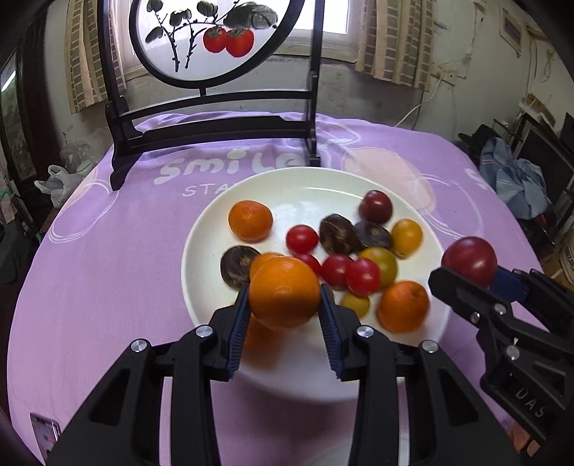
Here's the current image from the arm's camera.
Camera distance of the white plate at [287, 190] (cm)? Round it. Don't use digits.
Twenty-six centimetres

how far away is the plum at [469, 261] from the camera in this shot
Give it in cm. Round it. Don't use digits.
Nine centimetres

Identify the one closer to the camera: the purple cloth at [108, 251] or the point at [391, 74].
The purple cloth at [108, 251]

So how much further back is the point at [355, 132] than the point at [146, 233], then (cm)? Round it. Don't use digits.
Seventeen centimetres

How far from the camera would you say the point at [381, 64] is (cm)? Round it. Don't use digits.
Fifty-three centimetres

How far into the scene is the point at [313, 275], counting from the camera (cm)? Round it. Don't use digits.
Eleven centimetres

